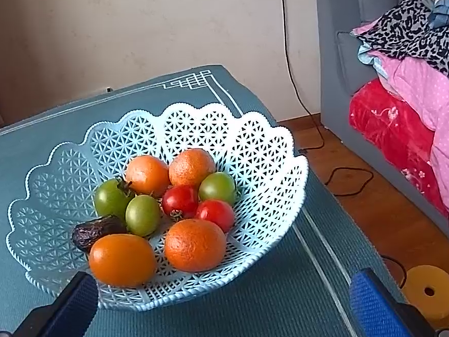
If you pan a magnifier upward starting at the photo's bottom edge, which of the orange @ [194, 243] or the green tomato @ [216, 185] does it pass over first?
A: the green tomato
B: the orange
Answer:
B
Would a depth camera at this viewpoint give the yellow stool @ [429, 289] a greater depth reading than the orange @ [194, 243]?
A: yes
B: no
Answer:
A
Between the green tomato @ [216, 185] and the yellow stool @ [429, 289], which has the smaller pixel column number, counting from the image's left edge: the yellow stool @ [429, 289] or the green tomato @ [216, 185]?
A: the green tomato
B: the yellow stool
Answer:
A
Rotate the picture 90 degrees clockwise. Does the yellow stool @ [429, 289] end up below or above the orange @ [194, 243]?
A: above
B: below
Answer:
B
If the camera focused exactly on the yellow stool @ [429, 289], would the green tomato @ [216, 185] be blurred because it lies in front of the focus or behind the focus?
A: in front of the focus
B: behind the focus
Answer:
A
